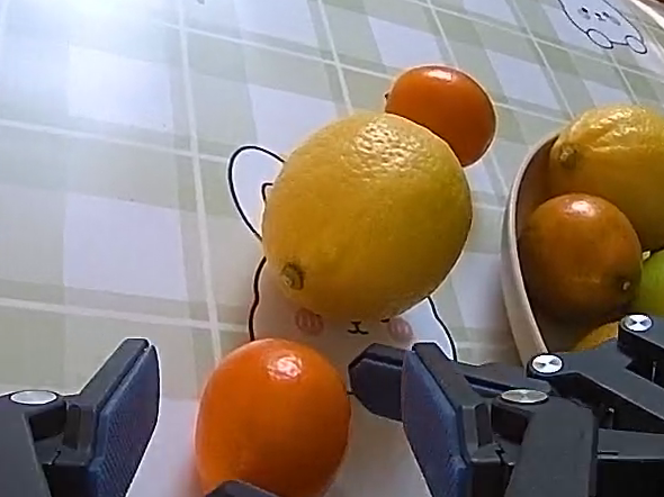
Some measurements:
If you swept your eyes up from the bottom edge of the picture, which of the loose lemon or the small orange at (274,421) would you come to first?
The small orange
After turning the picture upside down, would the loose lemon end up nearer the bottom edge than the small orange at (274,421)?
Yes
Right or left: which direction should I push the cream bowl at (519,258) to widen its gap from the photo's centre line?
Right
